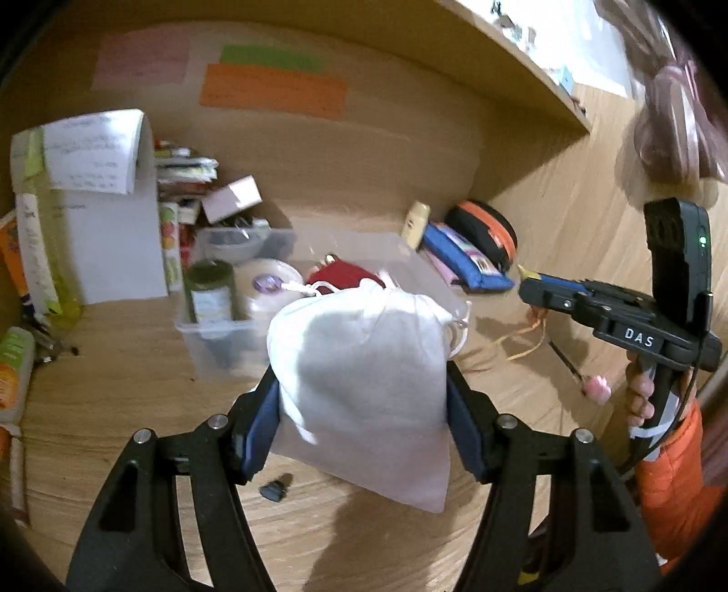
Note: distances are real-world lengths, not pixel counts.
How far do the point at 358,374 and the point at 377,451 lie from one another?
0.035 meters

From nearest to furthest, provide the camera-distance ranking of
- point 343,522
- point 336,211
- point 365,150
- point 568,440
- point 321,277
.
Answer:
point 568,440 → point 343,522 → point 321,277 → point 365,150 → point 336,211

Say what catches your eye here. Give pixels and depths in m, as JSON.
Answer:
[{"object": "pouch", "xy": [364, 387], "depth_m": 0.095}]

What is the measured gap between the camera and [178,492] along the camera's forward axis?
0.125 meters

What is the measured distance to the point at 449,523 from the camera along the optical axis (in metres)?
0.155

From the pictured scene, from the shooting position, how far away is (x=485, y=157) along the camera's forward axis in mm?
494

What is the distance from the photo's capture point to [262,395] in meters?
0.088

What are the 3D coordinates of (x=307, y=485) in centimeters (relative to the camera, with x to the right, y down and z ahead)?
(-4.1, 13.7, 16.5)

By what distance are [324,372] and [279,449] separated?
0.143ft

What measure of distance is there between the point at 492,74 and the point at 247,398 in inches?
17.30

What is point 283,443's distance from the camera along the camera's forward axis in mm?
99

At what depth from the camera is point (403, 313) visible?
10.2cm

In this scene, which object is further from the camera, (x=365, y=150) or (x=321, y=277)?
(x=365, y=150)

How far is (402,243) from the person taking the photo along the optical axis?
0.362 meters

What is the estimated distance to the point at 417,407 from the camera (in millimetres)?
96

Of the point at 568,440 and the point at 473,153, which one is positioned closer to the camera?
the point at 568,440

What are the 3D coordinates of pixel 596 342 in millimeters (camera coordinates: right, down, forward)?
(376, 76, 335)

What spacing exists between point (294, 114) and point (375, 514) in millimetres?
457
